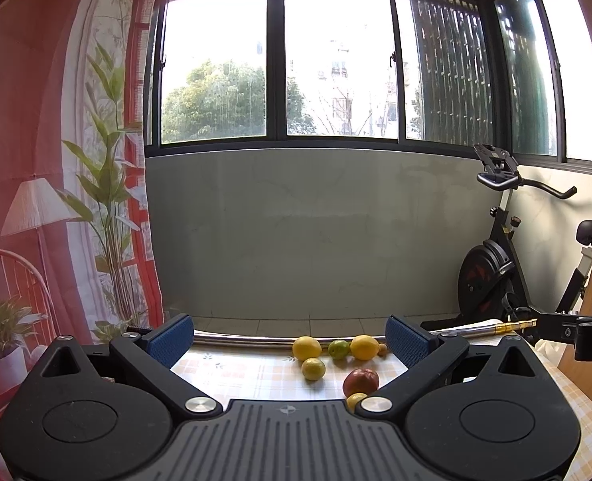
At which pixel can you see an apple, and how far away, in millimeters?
[361, 381], 481 millimeters

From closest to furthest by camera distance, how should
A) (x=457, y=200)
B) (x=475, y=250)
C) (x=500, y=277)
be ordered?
(x=500, y=277) → (x=475, y=250) → (x=457, y=200)

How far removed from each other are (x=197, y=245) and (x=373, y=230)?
1.001 metres

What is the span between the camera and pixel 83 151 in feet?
2.236

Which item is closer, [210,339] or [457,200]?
[210,339]

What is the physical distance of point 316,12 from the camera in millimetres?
1462

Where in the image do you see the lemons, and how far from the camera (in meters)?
(307, 347), 0.607 meters

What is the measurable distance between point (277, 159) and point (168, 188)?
0.648 meters

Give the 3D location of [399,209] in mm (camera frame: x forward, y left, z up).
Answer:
(1591, -577, 172)

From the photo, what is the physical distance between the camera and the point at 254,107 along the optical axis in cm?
163.6

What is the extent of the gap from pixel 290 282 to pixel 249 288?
9.68 inches

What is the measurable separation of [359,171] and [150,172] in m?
1.190

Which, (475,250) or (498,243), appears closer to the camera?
(498,243)

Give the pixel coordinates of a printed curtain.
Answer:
(35, 176)

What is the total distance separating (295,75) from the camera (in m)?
1.576

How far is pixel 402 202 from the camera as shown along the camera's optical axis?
5.188ft

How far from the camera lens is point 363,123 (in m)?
1.639

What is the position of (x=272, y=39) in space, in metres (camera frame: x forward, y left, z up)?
(1.508, 0.133, 1.216)

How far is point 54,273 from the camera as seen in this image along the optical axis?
1.978ft

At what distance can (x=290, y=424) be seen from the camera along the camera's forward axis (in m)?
0.056
